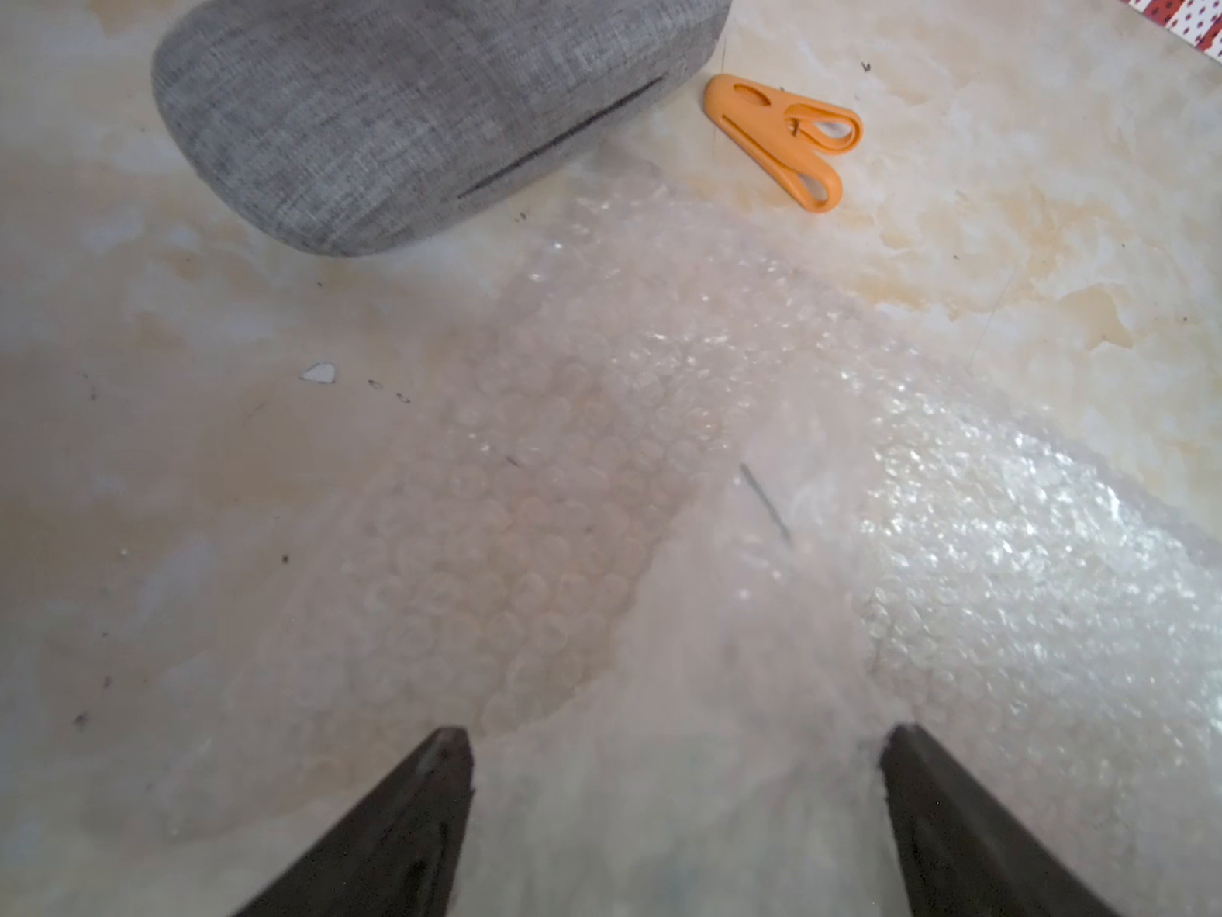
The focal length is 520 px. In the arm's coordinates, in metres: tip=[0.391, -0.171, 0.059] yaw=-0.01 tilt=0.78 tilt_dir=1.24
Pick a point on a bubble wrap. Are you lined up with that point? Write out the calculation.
Bubble wrap: pixel (564, 589)
Spot straight below the gripper: (620, 713)
Gap right in the image ≈ -0.015 m
Gap up in the image ≈ 0.030 m
Image right, in the arm's axes = (cos(yaw), sin(yaw)) = (cos(-0.01), sin(-0.01)) = (1.000, -0.010)
Image up, in the arm's axes = (-sin(yaw), cos(yaw)) = (0.010, 1.000)
Move = gap right · image right + gap up · image up = -0.015 · (1.000, -0.010) + 0.030 · (0.010, 1.000) = (-0.015, 0.030) m
Goal = tip + move = (0.391, -0.171) + (-0.015, 0.030) = (0.376, -0.141) m
Distance to move = √((-0.015)² + 0.030²) = 0.034 m
Lined up (within 0.02 m)? 0.034 ≥ 0.02, so no
